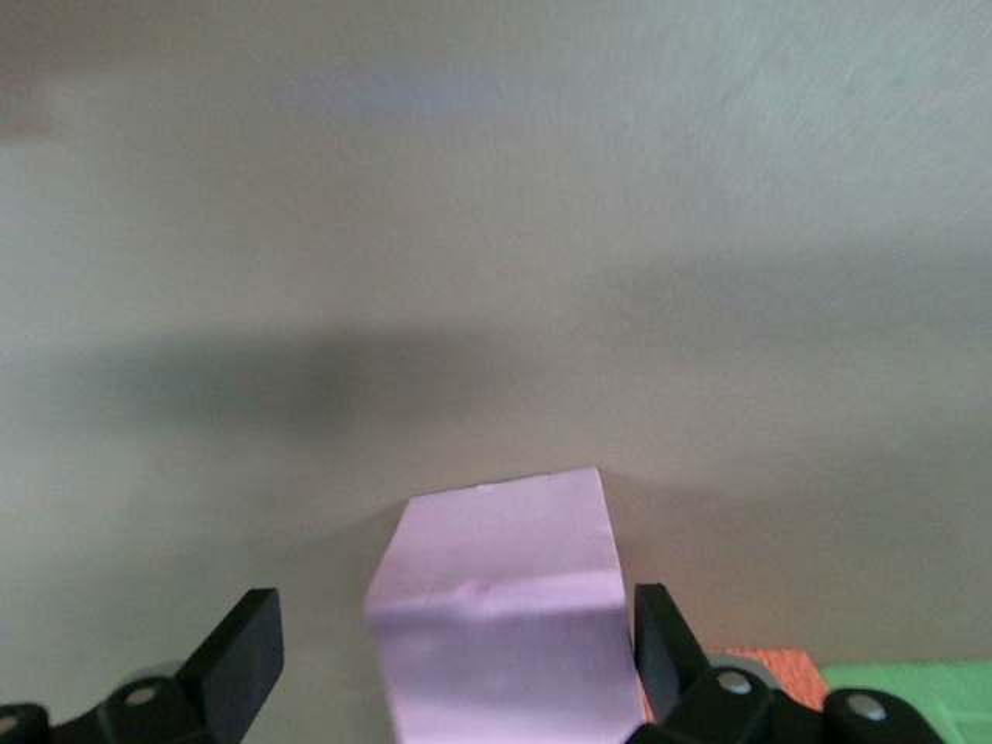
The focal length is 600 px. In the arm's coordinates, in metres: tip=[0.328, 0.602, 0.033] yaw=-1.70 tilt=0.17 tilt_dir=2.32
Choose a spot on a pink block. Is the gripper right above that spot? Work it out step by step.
Pink block: pixel (502, 620)
Going straight down, the gripper lands at: (460, 592)
Error right in the picture: about 0.014 m
Error up in the picture: about 0.009 m, after correcting for the viewing angle (in raw pixels, the point is below the landing spot)
Picture right, in the arm's axes = (cos(yaw), sin(yaw)) = (cos(-1.70), sin(-1.70)) = (-0.129, -0.992)
Picture up, in the arm's axes = (-sin(yaw), cos(yaw)) = (0.992, -0.129)
Move = error right * picture right + error up * picture up = 0.014 * (-0.129, -0.992) + 0.009 * (0.992, -0.129) = (0.007, -0.015) m
Goal = tip + move = (0.328, 0.602) + (0.007, -0.015) = (0.335, 0.587) m
Distance to move = sqrt(0.007^2 + (-0.015)^2) = 0.017 m
Lined up (within 0.02 m)? 0.017 < 0.02, so yes
